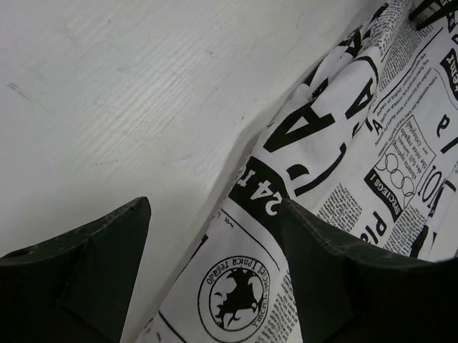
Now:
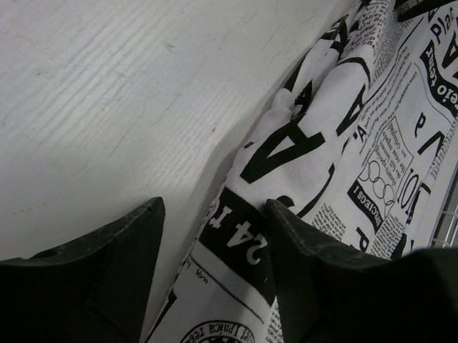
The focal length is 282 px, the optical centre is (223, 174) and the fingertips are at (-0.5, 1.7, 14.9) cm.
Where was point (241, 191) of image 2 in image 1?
[263, 158]
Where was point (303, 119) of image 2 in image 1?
[315, 102]
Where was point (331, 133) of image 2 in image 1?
[341, 116]
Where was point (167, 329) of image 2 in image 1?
[198, 262]
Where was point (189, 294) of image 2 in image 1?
[218, 235]
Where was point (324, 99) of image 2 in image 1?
[334, 88]
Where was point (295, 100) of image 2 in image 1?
[312, 93]
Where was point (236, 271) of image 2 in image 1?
[256, 219]
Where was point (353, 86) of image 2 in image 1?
[360, 78]
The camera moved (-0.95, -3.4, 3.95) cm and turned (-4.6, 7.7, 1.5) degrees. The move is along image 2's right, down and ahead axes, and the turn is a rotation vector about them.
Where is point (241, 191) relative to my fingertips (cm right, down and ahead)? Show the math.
Match in image 1: (263, 158)
Lens distortion: small
With the camera's turn undone = (263, 158) rotated by (4.6, -7.7, -1.5) degrees = (224, 135)
Parallax in y = 135 - 191 = -56 px
Pixels from centre = 135 - 174 = -39 px
Depth = (focal length * move down - pixels from centre * move ahead) / parallax = (282 * (-3.4) - (-39) * 3.95) / (-56) = (-958.8 - (-154.05)) / (-56) = -804.75 / (-56) = 14.4 cm
Right of the camera = (x - centre x) * depth / focal length = (241 - 223) * 14.4 / 282 = 0.9 cm
Down from the camera = (y - centre y) * depth / focal length = (191 - 174) * 14.4 / 282 = 0.9 cm
Offset = (right, down, depth) - fingertips = (0.9, 0.9, 14.4) - (-0.5, 1.7, 14.9) = (1.4, -0.8, -0.5) cm
Between the fingers? yes
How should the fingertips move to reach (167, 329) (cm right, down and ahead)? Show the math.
Match in image 1: (198, 262)
Lens distortion: small
With the camera's turn undone = (198, 262) rotated by (4.6, -7.7, -1.5) degrees = (162, 240)
Parallax in y = 240 - 329 = -89 px
Pixels from centre = 240 - 174 = 66 px
Depth = (focal length * move down - pixels from centre * move ahead) / parallax = (282 * (-3.4) - 66 * 3.95) / (-89) = (-958.8 - 260.7) / (-89) = -1219.5 / (-89) = 13.7 cm
Right of the camera ≈ -2.8 cm
Down from the camera ≈ 7.7 cm
Offset = (right, down, depth) - fingertips = (-2.8, 7.7, 13.7) - (-0.5, 1.7, 14.9) = (-2.3, 6.0, -1.2) cm
Between the fingers? no
